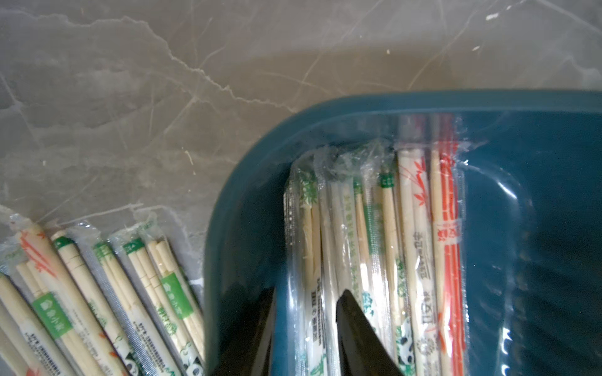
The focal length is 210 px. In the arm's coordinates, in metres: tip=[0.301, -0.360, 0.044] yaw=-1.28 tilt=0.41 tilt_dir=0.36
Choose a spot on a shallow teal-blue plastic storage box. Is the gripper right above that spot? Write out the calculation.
Shallow teal-blue plastic storage box: pixel (530, 220)
Going straight down, the gripper lands at: (302, 286)
Gap right in the picture: about 0.126 m
Gap up in the picture: about 0.030 m
Picture right, in the arm's axes = (cos(yaw), sin(yaw)) = (cos(-1.28), sin(-1.28)) = (0.287, -0.958)
Picture up, in the arm's axes = (-sin(yaw), cos(yaw)) = (0.958, 0.287)
Move = gap right * picture right + gap up * picture up = 0.126 * (0.287, -0.958) + 0.030 * (0.958, 0.287) = (0.065, -0.112) m
Target = tip + move = (0.301, -0.360) + (0.065, -0.112) = (0.366, -0.472) m
Distance to move = sqrt(0.065^2 + (-0.112)^2) = 0.129 m
Lined up (within 0.02 m)? 0.129 >= 0.02, so no
